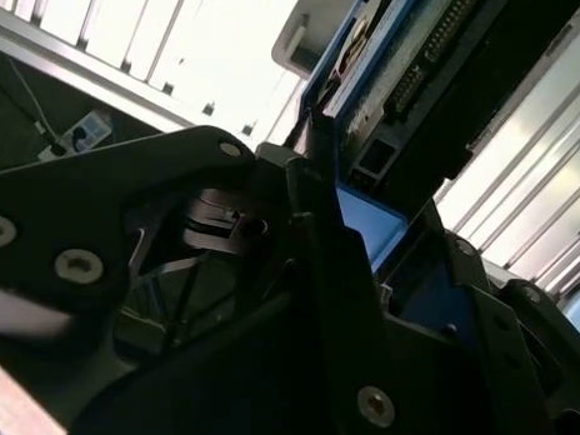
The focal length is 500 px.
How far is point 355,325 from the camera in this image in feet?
0.25

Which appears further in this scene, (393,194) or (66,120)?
(66,120)

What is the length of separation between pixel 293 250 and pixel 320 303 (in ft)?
0.06

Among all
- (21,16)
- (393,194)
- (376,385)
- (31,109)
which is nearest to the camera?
(376,385)

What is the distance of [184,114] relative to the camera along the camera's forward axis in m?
0.47

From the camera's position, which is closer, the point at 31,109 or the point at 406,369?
the point at 406,369

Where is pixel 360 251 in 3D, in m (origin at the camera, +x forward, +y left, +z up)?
(0.092, -0.013, -0.006)

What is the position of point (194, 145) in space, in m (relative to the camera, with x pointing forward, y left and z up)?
(0.105, 0.020, 0.015)

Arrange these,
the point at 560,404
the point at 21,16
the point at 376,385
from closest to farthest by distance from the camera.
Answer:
1. the point at 376,385
2. the point at 560,404
3. the point at 21,16

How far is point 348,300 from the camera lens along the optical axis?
0.261 ft

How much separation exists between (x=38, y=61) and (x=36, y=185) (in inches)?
16.94

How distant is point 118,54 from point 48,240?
413mm

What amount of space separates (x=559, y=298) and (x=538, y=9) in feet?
1.77

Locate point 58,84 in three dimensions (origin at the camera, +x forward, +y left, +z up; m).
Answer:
(1.328, 0.606, 0.350)

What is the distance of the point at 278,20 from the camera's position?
413 mm

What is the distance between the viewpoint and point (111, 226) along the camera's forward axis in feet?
0.26

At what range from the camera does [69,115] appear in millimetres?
1369

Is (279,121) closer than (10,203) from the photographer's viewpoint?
No

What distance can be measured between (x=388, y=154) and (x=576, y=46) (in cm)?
38.3

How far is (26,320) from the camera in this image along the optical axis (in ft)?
0.21

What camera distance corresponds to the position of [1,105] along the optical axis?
1.37m

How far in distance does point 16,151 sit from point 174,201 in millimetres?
1544

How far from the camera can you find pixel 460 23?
108 millimetres
